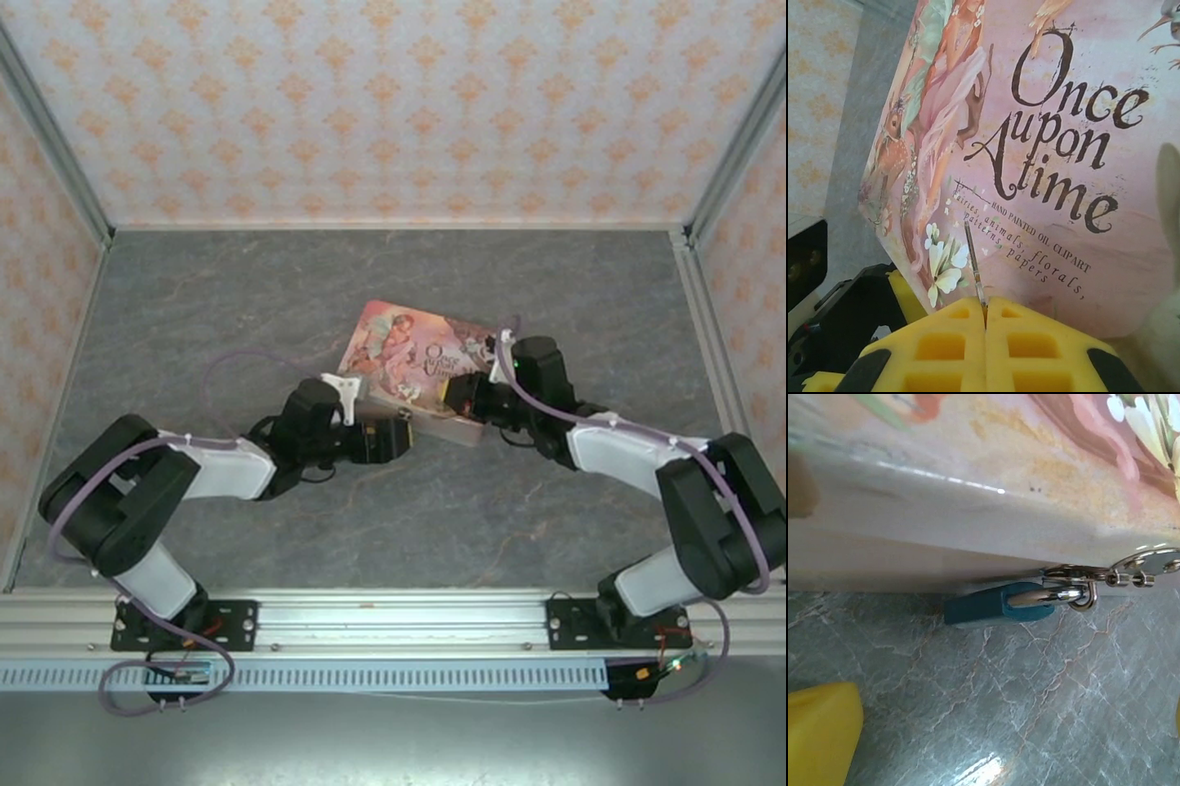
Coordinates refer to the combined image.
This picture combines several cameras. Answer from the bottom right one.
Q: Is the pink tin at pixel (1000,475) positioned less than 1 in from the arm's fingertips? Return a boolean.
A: false
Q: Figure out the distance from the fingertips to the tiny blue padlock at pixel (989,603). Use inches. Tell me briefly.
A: About 1 in straight-line.
